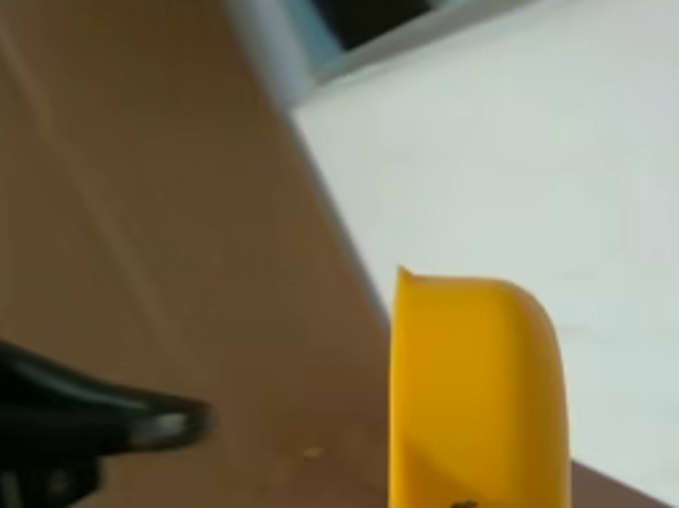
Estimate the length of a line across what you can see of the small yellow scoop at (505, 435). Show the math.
Real size ≈ 2.6 cm
Opposite edges: (393, 434), (568, 437)
Apparent size = √((568 − 393)² + (437 − 434)²) = 175 px
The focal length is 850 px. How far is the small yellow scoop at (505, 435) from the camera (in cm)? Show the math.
Distance from the camera = focal length × real size ÷ apparent size = 850 × 2.6 ÷ 175 = 12.6 cm
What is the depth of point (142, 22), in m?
0.830
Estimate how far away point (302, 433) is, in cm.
94.1
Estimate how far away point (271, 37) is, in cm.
88.0
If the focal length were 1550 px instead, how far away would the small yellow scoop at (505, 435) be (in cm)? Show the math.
Distance from the camera = focal length × real size ÷ apparent size = 1550 × 2.6 ÷ 175 = 23.0 cm
